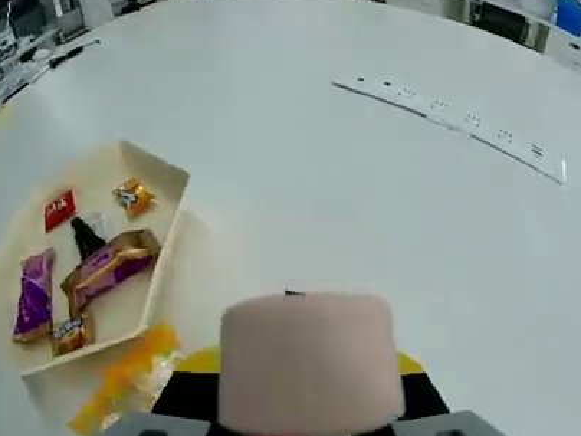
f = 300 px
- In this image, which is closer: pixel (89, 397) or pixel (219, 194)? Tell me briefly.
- pixel (89, 397)
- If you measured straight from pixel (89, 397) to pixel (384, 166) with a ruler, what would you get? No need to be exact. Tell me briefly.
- Around 11 in, point to point.
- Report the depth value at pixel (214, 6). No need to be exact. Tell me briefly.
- Around 33 in.
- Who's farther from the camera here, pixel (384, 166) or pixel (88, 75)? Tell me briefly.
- Farther: pixel (88, 75)
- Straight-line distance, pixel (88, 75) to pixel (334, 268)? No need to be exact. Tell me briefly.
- Looks like 28 in.
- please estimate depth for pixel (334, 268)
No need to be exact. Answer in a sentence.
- I'd say 7 in.
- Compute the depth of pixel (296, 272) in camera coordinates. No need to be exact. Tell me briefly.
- Roughly 7 in from the viewpoint.
